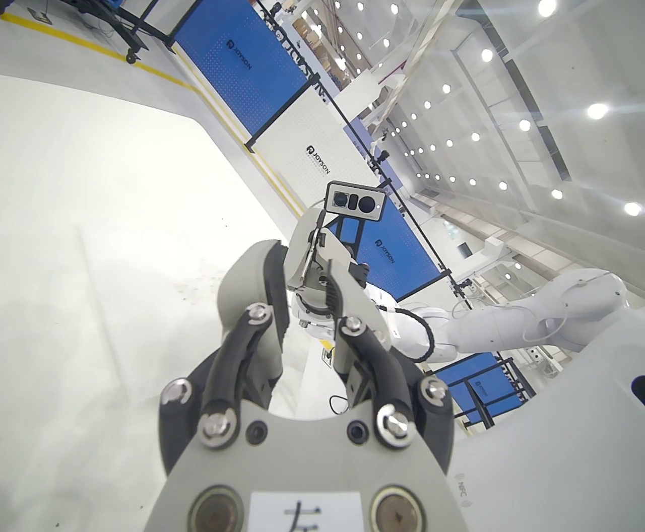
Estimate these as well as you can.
Please tell me the depth of the key seen at <311, 249> as seen from the camera.
Options: 4 in | 6 in | 12 in
6 in
Need the farther of the spot at <370, 52> and the spot at <211, 170> from the camera.
Options: the spot at <370, 52> | the spot at <211, 170>
the spot at <370, 52>
Distance between the spot at <517, 419> and the key seen at <311, 249> please
Options: 27 in | 15 in | 49 in
15 in
The spot at <517, 419> or the spot at <427, 492>: which one is farther away from the camera?
Options: the spot at <427, 492> | the spot at <517, 419>
the spot at <517, 419>
What distance separates the spot at <452, 116> from the camera?
Options: 691 in | 1303 in | 194 in | 366 in
194 in
